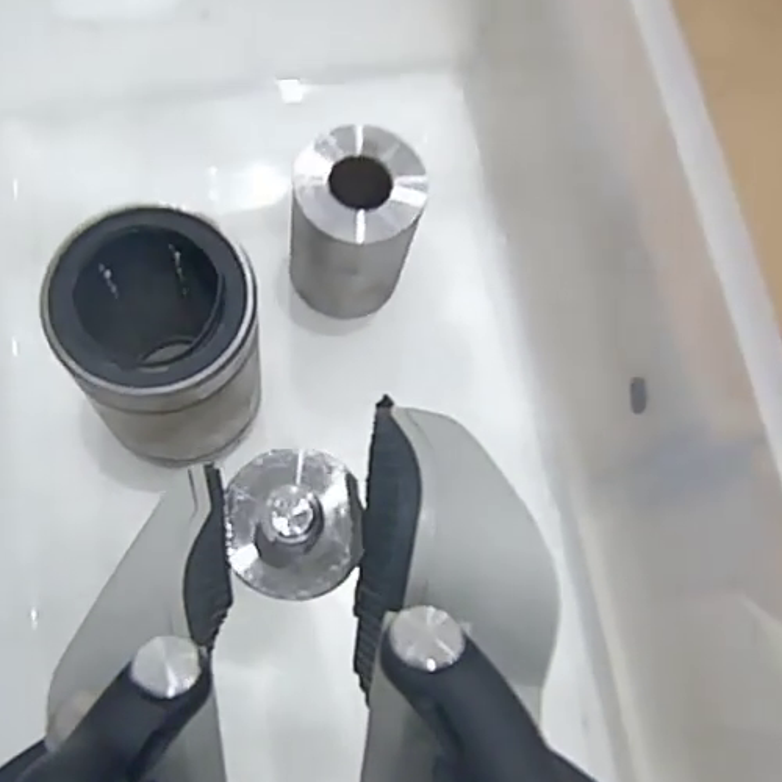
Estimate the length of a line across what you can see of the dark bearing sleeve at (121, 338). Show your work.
True size ≈ 4.9 cm
Endpoints: (48, 343), (258, 329)
Size in the image = √((258 − 48)² + (343 − 329)²) = 210 px
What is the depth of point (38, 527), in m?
0.23
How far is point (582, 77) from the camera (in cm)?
19.8
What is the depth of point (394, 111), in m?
0.27
